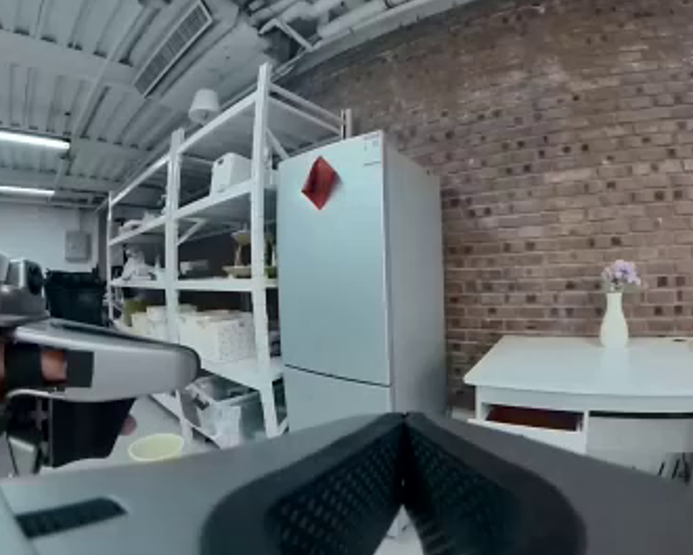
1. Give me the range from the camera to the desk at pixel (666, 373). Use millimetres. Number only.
585
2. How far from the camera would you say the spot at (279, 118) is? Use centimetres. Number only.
157.4
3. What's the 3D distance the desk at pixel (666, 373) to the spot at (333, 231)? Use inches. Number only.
45.2
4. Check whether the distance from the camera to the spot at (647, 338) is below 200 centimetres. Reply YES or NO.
YES
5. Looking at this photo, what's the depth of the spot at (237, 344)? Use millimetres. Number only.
1651
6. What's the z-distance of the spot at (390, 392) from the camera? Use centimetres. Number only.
101.3
